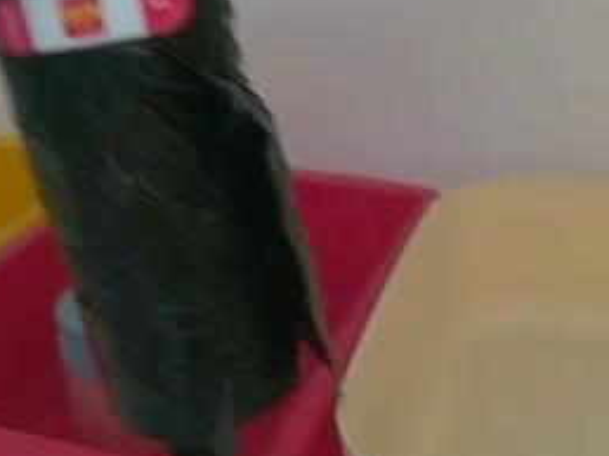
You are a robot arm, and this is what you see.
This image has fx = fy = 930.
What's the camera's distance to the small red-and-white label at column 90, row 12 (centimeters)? 15.7
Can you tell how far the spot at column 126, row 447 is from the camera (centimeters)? 32.7
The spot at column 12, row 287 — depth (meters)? 0.399
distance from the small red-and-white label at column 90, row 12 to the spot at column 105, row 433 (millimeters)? 204
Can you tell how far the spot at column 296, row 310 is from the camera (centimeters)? 19.2
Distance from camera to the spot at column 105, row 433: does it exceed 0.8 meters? nope
